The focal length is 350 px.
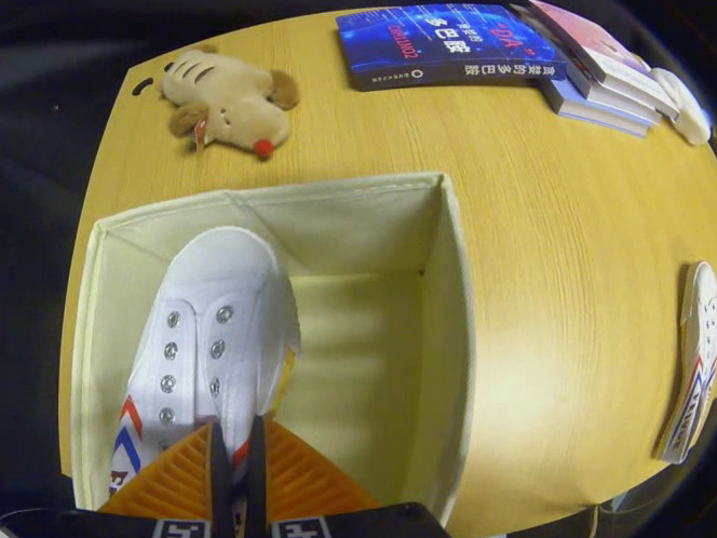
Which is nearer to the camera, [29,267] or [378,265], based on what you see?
[378,265]

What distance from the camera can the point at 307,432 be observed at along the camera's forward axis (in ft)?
0.906

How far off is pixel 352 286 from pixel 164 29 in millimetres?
657

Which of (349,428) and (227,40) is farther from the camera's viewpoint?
(227,40)

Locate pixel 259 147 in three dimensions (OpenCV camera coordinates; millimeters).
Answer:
(-95, -148, 343)

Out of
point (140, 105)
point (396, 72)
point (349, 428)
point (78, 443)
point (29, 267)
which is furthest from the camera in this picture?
point (29, 267)

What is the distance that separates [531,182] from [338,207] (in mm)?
245

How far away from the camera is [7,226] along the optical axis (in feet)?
1.599

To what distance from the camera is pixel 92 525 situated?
1.67 inches

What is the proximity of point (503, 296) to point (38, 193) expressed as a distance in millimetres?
954

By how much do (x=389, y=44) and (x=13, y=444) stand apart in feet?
3.572

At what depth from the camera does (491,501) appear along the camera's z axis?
243 mm

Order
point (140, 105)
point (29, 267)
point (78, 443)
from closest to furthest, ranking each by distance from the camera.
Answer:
point (78, 443) → point (140, 105) → point (29, 267)

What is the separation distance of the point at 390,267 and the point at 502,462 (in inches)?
8.94

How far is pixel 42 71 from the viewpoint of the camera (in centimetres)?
40.1

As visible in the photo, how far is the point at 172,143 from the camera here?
0.399 m

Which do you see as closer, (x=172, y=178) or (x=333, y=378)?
(x=333, y=378)

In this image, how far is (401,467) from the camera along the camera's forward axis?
25.9cm

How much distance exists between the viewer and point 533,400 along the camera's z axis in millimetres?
269

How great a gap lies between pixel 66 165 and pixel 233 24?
0.606 meters

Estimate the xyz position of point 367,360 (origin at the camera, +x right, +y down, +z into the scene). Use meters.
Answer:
(0.011, 0.087, 0.291)

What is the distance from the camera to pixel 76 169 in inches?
26.85

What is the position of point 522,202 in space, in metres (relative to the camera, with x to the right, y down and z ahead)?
(0.168, -0.074, 0.321)
